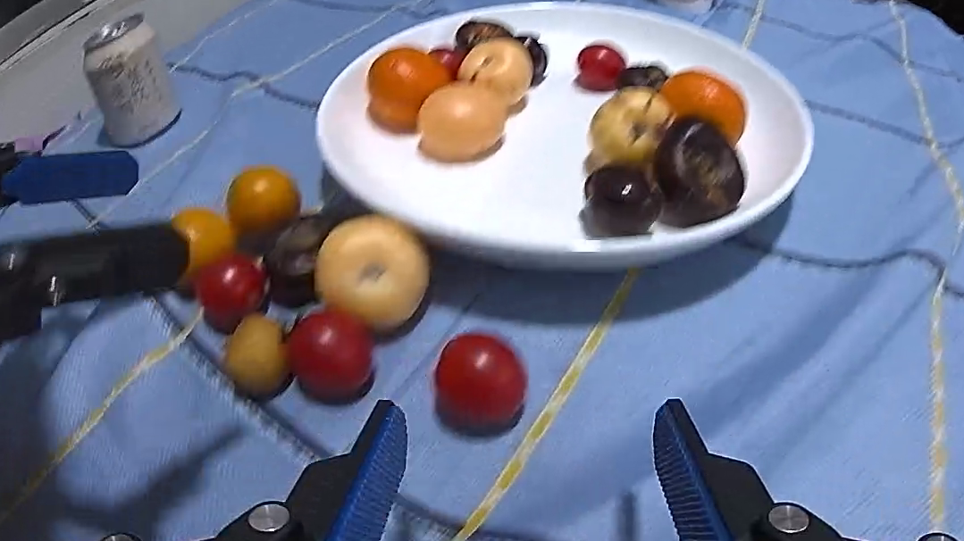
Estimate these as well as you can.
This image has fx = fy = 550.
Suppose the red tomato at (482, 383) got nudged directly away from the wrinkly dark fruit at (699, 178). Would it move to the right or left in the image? left
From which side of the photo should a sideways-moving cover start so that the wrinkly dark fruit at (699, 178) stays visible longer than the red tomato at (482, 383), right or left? left
